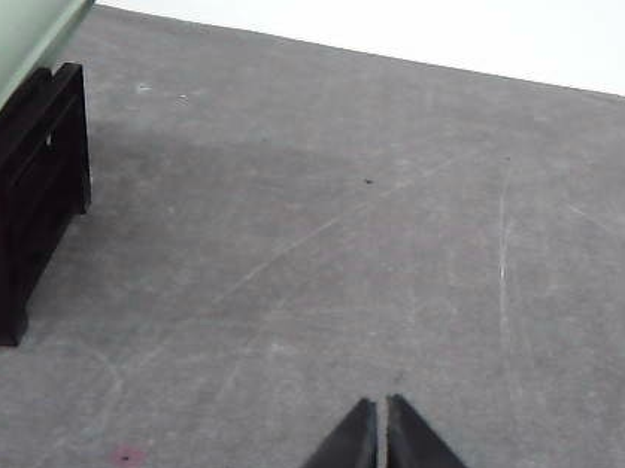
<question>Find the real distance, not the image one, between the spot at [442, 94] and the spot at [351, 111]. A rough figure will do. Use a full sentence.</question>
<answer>Going straight from the spot at [442, 94] to the spot at [351, 111] covers 12cm.</answer>
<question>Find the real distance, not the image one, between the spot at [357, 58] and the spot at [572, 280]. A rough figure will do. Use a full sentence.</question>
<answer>Going straight from the spot at [357, 58] to the spot at [572, 280] covers 38cm.</answer>
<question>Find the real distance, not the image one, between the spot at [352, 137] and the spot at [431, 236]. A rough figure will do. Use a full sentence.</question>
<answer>Going straight from the spot at [352, 137] to the spot at [431, 236] covers 14cm.</answer>
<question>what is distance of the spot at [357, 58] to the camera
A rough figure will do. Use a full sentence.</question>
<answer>From where the picture was taken, the spot at [357, 58] is about 69cm away.</answer>
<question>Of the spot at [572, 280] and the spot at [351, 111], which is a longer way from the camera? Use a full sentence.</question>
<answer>Between the spot at [572, 280] and the spot at [351, 111], the one lying at greater depth is the spot at [351, 111].</answer>
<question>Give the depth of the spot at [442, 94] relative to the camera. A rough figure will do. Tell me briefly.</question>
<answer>The spot at [442, 94] appears at a camera distance of 63cm.</answer>
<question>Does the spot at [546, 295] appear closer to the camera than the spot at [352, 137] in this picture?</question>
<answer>Yes.</answer>
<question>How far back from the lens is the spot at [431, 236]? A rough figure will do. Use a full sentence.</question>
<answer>The z-distance from the camera to the spot at [431, 236] is 41cm.</answer>
